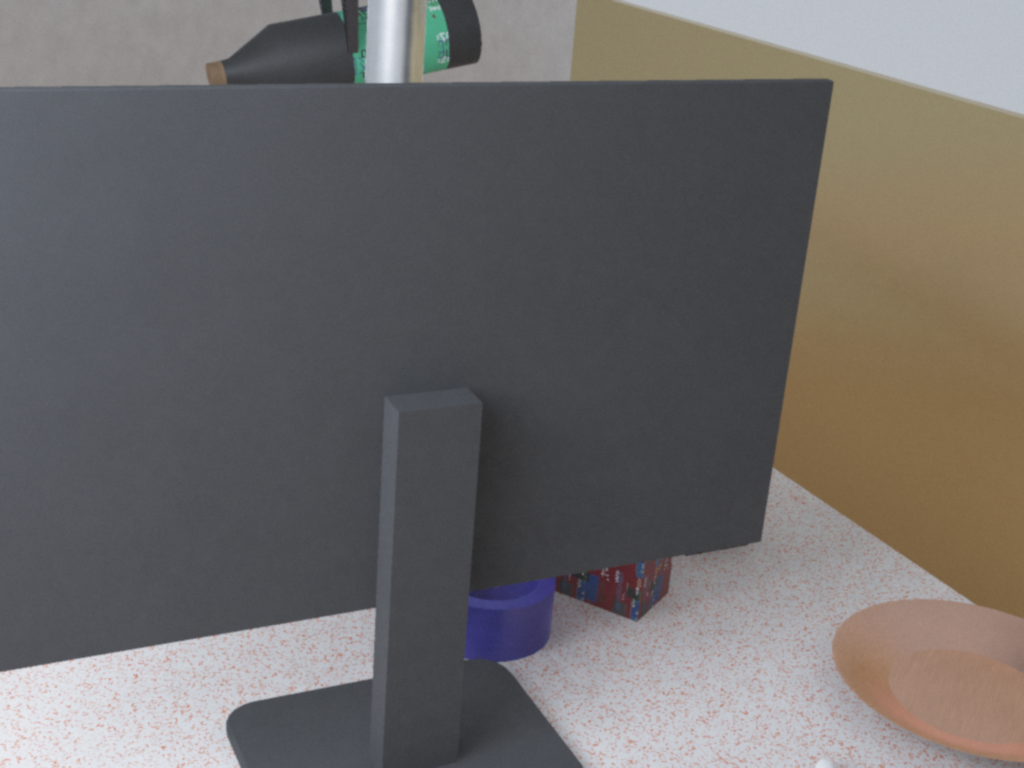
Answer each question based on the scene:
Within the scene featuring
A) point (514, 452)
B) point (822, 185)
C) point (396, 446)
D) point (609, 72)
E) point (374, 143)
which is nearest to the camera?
point (374, 143)

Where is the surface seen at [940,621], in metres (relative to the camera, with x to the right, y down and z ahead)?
(0.360, 0.199, 1.190)

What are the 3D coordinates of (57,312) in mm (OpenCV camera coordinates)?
(-246, -39, 769)

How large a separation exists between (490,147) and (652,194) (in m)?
0.120

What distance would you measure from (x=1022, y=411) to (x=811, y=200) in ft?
2.516

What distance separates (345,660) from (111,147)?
49.5 centimetres

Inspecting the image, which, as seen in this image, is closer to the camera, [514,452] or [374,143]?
[374,143]

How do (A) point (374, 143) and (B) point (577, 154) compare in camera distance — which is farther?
(B) point (577, 154)

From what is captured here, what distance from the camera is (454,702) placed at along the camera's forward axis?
0.955m

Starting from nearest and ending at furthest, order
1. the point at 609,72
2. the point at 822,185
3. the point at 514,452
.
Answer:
the point at 514,452 < the point at 822,185 < the point at 609,72

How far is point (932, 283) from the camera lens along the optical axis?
1.707 meters

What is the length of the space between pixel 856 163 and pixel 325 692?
1078mm

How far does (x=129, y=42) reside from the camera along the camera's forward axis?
13.875 ft

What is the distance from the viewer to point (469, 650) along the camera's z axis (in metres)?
1.109

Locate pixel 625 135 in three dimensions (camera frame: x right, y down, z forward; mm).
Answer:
(70, -154, 876)

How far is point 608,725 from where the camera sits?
1.046m

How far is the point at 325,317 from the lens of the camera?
2.746 ft

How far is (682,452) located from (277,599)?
297 millimetres

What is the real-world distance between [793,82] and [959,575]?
3.232 feet

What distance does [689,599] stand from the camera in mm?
1222

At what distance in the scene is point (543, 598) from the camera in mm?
1113

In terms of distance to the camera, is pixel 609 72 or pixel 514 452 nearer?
pixel 514 452

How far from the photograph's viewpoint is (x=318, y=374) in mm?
849
